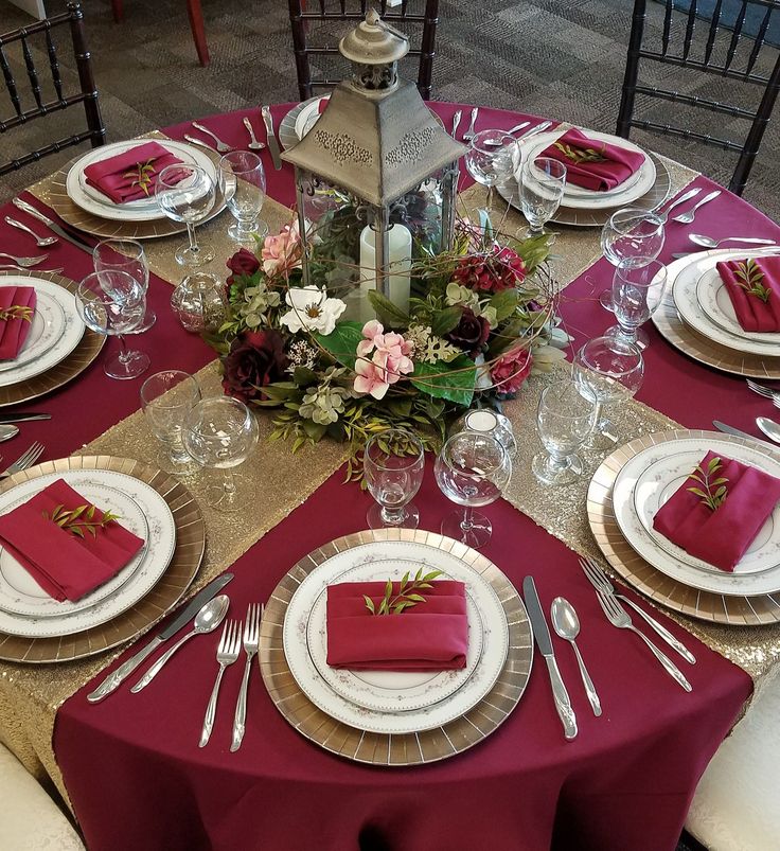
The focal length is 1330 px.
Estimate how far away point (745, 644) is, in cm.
165.5
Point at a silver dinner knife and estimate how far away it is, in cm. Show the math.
Location: (548, 657)
Edge pixels: (527, 577), (573, 738)
Apparent size = sqrt((573 - 527)^2 + (738 - 577)^2) = 167 px
Physical size: about 20.7 cm
Depth = focal length * physical size / apparent size = 1330 * 20.7 / 167 = 164.9 cm
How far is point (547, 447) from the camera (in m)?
1.85
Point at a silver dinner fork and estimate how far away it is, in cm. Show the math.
Location: (247, 668)
Edge pixels: (234, 750), (256, 603)
Apparent size = sqrt((256 - 234)^2 + (750 - 603)^2) = 149 px
Physical size: about 18.4 cm
Depth = focal length * physical size / apparent size = 1330 * 18.4 / 149 = 164.2 cm
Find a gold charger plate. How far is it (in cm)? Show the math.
Location: (395, 743)
Edge pixels: (260, 665), (529, 669)
Apparent size = sqrt((529 - 260)^2 + (669 - 665)^2) = 269 px
Physical size: about 32.0 cm
Depth = focal length * physical size / apparent size = 1330 * 32.0 / 269 = 158.2 cm
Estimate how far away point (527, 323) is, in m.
1.95
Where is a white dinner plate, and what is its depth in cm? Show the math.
Location: (391, 568)
Edge pixels: (283, 632), (508, 642)
Apparent size = sqrt((508 - 283)^2 + (642 - 632)^2) = 225 px
Physical size: about 27.5 cm
Depth = focal length * physical size / apparent size = 1330 * 27.5 / 225 = 162.6 cm
